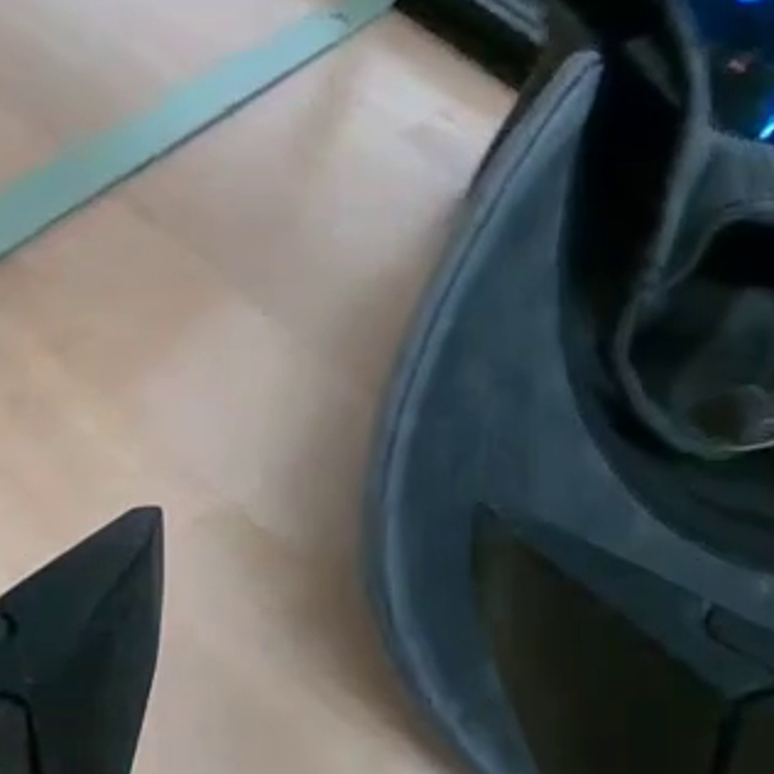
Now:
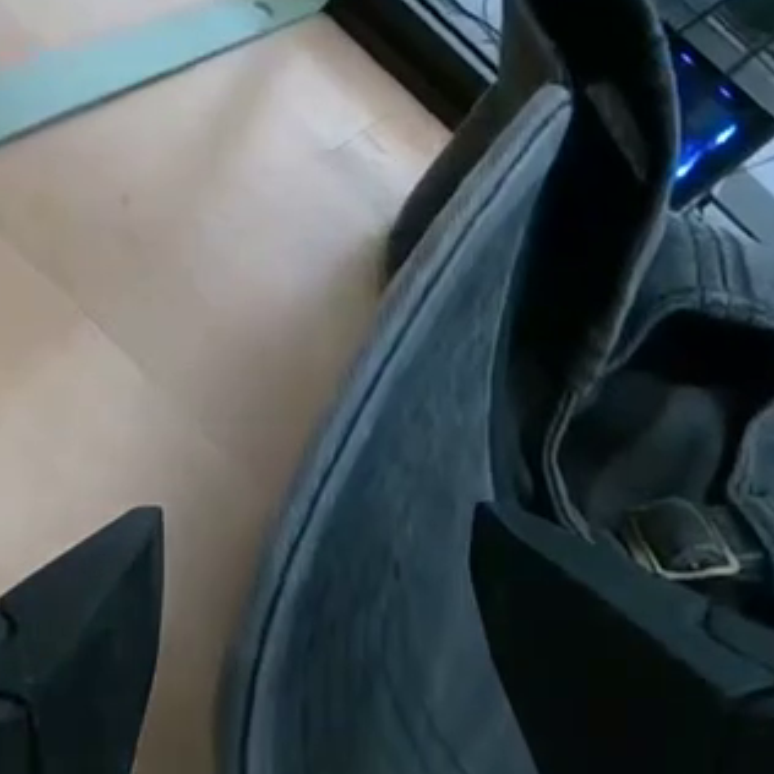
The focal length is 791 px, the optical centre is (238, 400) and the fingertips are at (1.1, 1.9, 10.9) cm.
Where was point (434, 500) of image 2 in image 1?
[514, 386]
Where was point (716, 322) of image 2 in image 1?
[768, 227]
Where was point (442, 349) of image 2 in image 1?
[506, 267]
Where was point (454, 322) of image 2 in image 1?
[512, 250]
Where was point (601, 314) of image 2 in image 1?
[650, 233]
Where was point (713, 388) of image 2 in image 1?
out of view
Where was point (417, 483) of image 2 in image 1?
[497, 371]
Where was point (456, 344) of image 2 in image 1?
[519, 263]
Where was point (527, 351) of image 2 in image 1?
[591, 271]
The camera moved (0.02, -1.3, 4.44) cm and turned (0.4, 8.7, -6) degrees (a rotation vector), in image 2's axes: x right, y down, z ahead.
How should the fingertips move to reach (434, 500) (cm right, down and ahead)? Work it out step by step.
Match in image 1: (514, 386)
Lens distortion: small
Corrected for the turn = (514, 386) rotated by (-0.4, -8.7, 6) degrees = (385, 414)
Shift in y = 414 - 500 = -86 px
Pixels from centre = 414 - 400 = 14 px
Depth = (focal length · move down - pixels from centre · move ahead) / shift = (791 · (-1.3) - 14 · 4.44) / (-86) = (-1028.3 - 62.16) / (-86) = -1090.46 / (-86) = 12.7 cm
Right of the camera = (x - centre x) · depth / focal length = (434 - 238) · 12.7 / 791 = 3.1 cm
Down from the camera = (y - centre y) · depth / focal length = (500 - 400) · 12.7 / 791 = 1.6 cm
From the fingertips = (right, down, depth) - fingertips = (3.1, 1.6, 12.7) - (1.1, 1.9, 10.9) = (2.0, -0.3, 1.8) cm
Between the fingers? no
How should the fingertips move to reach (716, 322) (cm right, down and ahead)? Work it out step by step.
Match in image 1: (768, 227)
Lens distortion: small
Corrected for the turn = (768, 227) rotated by (-0.4, -8.7, 6) degrees = (622, 293)
Shift in x = 622 - 716 = -94 px
Pixels from centre = 622 - 238 = 384 px
Depth = (focal length · move right - pixels from centre · move ahead) / shift = (791 · 0.02 - 384 · 4.44) / (-94) = (15.82 - 1704.96) / (-94) = -1689.14 / (-94) = 18.0 cm
Right of the camera = (x - centre x) · depth / focal length = (716 - 238) · 18.0 / 791 = 10.9 cm
Down from the camera = (y - centre y) · depth / focal length = (322 - 400) · 18.0 / 791 = -1.8 cm
From the fingertips = (right, down, depth) - fingertips = (10.9, -1.8, 18.0) - (1.1, 1.9, 10.9) = (9.8, -3.7, 7.1) cm
Between the fingers? no
